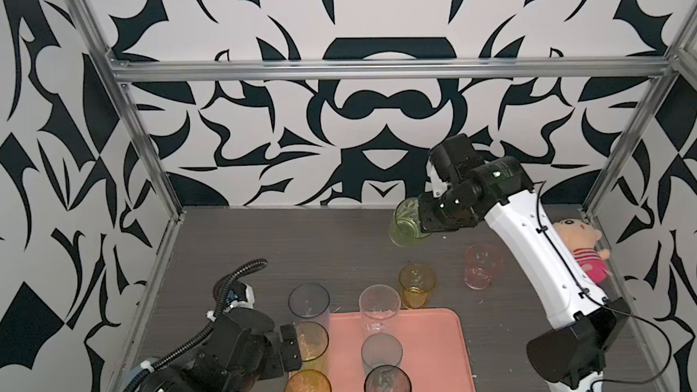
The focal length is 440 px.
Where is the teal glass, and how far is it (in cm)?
(379, 348), 84.7 cm
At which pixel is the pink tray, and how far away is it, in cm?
(435, 349), 100.2 cm
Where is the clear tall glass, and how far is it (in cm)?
(379, 305), 92.0 cm
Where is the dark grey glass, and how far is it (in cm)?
(387, 389), 85.3 cm
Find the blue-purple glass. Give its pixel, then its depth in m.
(308, 301), 0.880 m
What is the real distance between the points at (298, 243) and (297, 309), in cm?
41.6
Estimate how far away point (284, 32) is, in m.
0.912
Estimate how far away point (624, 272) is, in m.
1.156
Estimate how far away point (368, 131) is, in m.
1.106
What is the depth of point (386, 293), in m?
0.892
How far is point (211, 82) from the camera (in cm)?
99.8
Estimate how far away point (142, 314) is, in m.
1.083
